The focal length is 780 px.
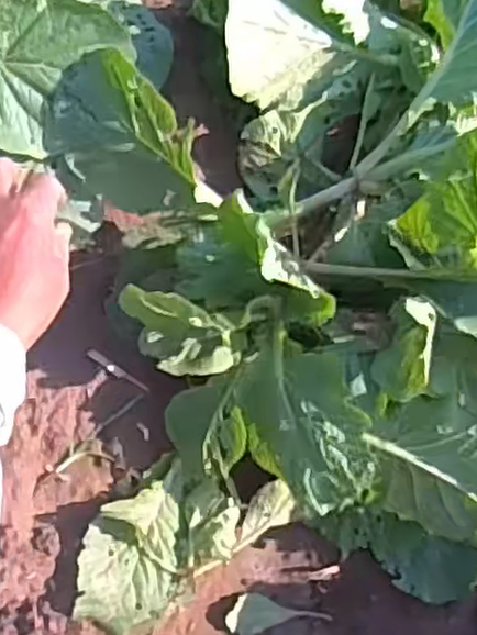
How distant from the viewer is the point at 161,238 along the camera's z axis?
1.806 ft

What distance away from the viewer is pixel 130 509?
52.2cm

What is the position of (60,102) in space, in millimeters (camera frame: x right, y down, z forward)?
(-116, -138, 512)

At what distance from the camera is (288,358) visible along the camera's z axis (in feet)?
1.685

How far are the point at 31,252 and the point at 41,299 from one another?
0.084 feet

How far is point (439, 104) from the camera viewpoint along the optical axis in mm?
551

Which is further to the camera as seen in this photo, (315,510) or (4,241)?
(315,510)

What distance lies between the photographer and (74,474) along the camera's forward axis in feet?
1.728

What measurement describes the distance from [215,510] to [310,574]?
0.097 metres

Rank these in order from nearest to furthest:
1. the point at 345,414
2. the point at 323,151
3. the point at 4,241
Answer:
1. the point at 4,241
2. the point at 345,414
3. the point at 323,151

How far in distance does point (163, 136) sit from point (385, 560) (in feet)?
1.096

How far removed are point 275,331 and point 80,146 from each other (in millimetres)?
179

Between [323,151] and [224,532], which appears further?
[323,151]

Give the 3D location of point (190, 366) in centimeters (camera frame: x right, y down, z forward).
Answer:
(-3.1, 3.2, 49.4)

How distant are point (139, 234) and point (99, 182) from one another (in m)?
0.044

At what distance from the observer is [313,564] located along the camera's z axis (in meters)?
0.576

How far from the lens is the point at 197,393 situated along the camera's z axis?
529mm

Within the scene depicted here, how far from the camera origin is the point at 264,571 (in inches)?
22.46

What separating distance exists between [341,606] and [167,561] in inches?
5.48

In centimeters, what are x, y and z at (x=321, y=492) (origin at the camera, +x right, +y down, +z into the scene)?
(5.3, 11.4, 50.1)

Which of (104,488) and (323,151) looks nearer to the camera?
(104,488)

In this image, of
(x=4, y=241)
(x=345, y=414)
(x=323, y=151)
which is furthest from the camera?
(x=323, y=151)

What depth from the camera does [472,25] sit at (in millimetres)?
547
